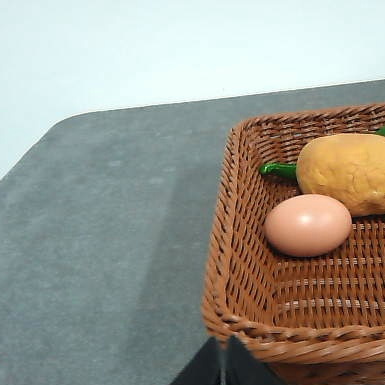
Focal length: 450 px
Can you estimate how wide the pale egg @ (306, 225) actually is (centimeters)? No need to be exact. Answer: 6
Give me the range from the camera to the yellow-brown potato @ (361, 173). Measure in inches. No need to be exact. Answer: 13
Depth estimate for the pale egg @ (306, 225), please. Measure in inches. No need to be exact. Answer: 12
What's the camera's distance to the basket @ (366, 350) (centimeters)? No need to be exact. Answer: 19
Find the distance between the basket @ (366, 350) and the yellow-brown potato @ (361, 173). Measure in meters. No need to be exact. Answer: 0.17
